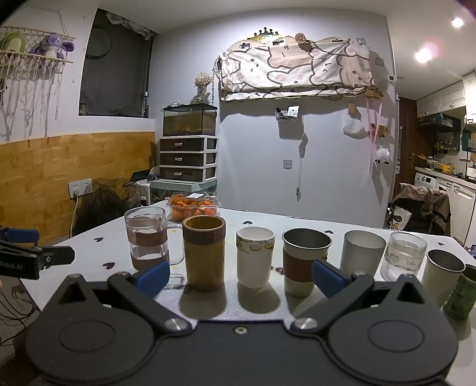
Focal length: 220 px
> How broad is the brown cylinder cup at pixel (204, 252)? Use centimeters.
6.8
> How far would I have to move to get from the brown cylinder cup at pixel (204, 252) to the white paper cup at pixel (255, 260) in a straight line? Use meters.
0.083
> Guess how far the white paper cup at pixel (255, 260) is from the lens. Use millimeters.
353
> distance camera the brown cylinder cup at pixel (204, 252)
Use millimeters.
341
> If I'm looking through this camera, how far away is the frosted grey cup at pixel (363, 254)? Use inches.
11.8
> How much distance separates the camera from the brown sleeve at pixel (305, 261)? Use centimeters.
32.5
